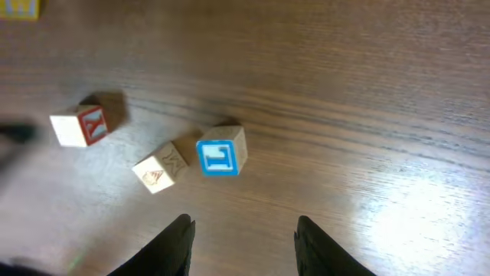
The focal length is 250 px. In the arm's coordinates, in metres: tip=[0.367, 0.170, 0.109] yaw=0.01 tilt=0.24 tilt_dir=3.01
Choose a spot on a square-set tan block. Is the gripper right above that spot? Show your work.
Square-set tan block: at (161, 169)
Going straight down, the gripper lands at: (278, 125)
Gap right in the picture ≈ -0.094 m
Gap up in the picture ≈ -0.038 m
Picture right, in the arm's axes = (cos(yaw), sin(yaw)) = (cos(0.01), sin(0.01)) = (1.000, 0.010)
Picture up, in the arm's axes = (-sin(yaw), cos(yaw)) = (-0.010, 1.000)
Move = gap right × picture right + gap up × picture up = -0.094 × (1.000, 0.010) + (-0.038) × (-0.010, 1.000) = (-0.094, -0.039) m
Target = tip + move = (0.367, 0.170) + (-0.094, -0.039) = (0.273, 0.131) m
Distance to move = √((-0.094)² + (-0.039)²) = 0.102 m
Lined up (within 0.02 m)? 0.102 ≥ 0.02, so no
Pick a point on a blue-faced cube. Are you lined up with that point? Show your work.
Blue-faced cube: at (222, 145)
Going straight down, the gripper lands at: (278, 125)
Gap right in the picture ≈ -0.037 m
Gap up in the picture ≈ -0.007 m
Picture right, in the arm's axes = (cos(yaw), sin(yaw)) = (cos(0.01), sin(0.01)) = (1.000, 0.010)
Picture up, in the arm's axes = (-sin(yaw), cos(yaw)) = (-0.010, 1.000)
Move = gap right × picture right + gap up × picture up = -0.037 × (1.000, 0.010) + (-0.007) × (-0.010, 1.000) = (-0.037, -0.007) m
Target = tip + move = (0.367, 0.170) + (-0.037, -0.007) = (0.330, 0.163) m
Distance to move = √((-0.037)² + (-0.007)²) = 0.038 m
Lined up (within 0.02 m)? 0.038 ≥ 0.02, so no
